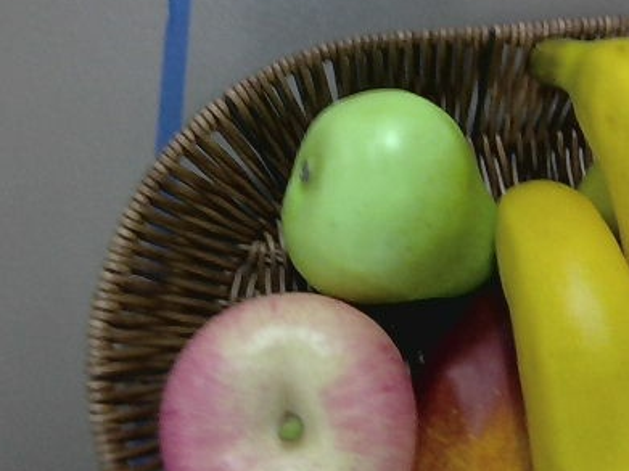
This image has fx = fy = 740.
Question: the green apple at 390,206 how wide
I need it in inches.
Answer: about 2.8 in

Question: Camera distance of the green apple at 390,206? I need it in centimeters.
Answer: about 23.6 cm

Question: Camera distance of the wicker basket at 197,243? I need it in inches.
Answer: about 11.1 in

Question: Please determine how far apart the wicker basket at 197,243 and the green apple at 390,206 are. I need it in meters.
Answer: about 0.085 m

